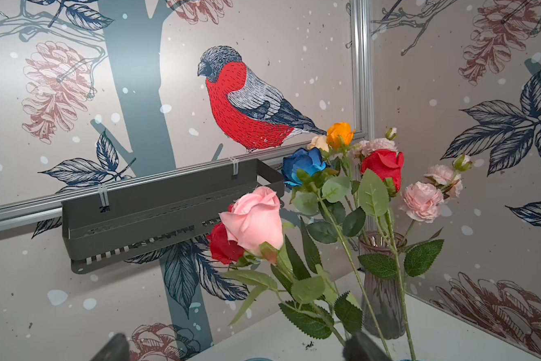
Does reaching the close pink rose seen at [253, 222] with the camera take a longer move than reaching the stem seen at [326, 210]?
No.
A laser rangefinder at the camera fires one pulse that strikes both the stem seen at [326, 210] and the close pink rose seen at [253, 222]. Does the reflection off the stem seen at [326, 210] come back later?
Yes.
